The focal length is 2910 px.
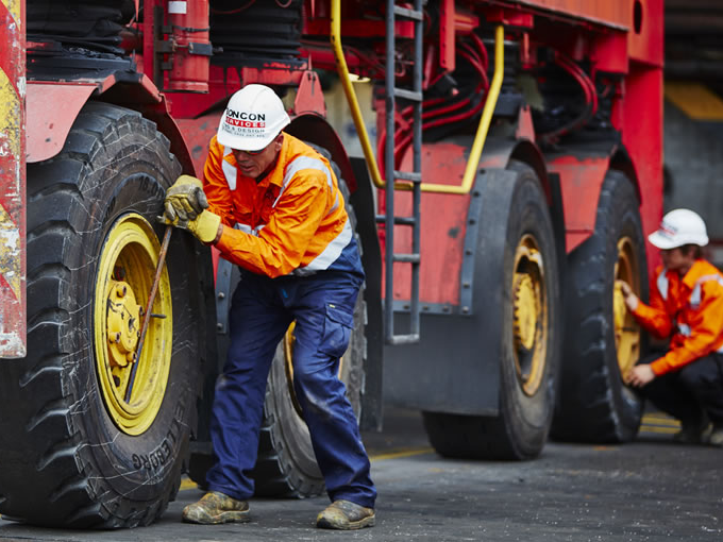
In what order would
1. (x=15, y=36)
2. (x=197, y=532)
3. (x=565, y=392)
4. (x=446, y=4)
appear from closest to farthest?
1. (x=15, y=36)
2. (x=197, y=532)
3. (x=446, y=4)
4. (x=565, y=392)

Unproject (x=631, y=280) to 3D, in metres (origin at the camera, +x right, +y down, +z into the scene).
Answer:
(1.64, 0.06, 17.73)

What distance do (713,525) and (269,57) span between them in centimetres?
244

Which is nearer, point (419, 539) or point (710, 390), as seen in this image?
point (419, 539)

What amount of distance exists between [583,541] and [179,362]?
1508 mm

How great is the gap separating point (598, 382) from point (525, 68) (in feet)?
5.88

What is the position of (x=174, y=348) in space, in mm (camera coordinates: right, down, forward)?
(-628, 260, 9793)

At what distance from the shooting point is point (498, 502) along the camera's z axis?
1178 centimetres

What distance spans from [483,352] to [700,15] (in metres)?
16.4

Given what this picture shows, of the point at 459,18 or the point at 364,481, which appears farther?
the point at 459,18

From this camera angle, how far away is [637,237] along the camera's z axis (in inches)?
689

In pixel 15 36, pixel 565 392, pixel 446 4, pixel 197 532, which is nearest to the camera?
pixel 15 36

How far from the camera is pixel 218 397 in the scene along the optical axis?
10257 millimetres

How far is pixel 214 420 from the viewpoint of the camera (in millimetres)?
10250

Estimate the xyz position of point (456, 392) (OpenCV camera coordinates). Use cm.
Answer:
(46, 58, 1397)

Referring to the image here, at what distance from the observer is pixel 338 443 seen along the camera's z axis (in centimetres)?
1031

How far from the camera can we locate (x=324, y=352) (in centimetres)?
1022

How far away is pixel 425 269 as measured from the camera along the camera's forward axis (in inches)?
548

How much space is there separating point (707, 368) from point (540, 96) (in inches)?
72.0

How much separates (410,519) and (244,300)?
1.04 metres

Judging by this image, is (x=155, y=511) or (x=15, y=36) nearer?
(x=15, y=36)

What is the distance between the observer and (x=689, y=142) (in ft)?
98.9

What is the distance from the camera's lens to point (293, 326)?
453 inches
